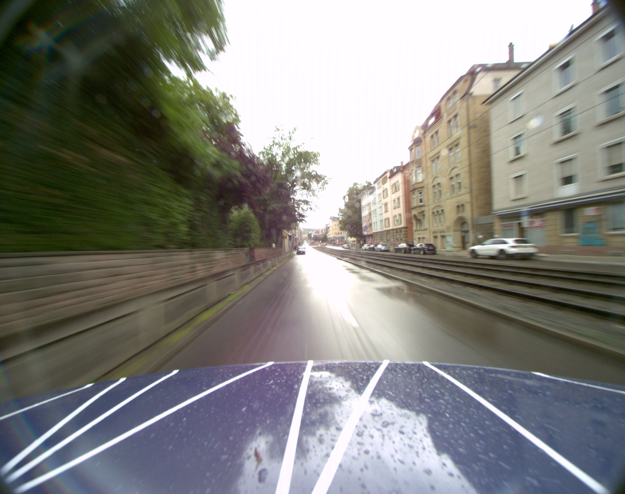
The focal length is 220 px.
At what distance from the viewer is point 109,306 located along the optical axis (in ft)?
16.0

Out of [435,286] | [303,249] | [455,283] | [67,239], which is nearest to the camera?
[67,239]

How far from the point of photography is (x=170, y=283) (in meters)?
7.18

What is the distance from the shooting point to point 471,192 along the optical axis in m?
24.8

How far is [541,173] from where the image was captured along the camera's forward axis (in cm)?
1749

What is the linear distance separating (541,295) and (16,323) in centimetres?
1148

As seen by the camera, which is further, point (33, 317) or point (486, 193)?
point (486, 193)

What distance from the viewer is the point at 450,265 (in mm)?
14998

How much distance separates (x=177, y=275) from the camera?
762 centimetres

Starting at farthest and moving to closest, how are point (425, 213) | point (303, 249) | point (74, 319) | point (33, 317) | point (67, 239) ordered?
point (303, 249) > point (425, 213) > point (67, 239) > point (74, 319) > point (33, 317)

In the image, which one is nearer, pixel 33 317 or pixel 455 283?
pixel 33 317

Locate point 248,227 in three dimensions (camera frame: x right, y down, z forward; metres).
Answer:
(-5.76, -1.71, 19.96)

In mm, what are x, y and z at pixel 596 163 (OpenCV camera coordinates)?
(17846, -5232, 14271)

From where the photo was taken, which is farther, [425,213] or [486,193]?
[425,213]

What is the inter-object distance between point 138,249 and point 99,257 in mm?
1231

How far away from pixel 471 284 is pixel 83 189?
1186 cm

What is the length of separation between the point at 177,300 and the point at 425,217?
3726 centimetres

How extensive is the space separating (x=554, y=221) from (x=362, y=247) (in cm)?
5135

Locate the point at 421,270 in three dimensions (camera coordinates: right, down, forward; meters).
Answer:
(6.23, 1.33, 12.85)

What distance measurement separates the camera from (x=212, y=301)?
546 cm

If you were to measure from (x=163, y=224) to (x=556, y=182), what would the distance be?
2481cm

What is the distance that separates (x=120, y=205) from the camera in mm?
5581

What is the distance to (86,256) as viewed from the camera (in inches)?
194
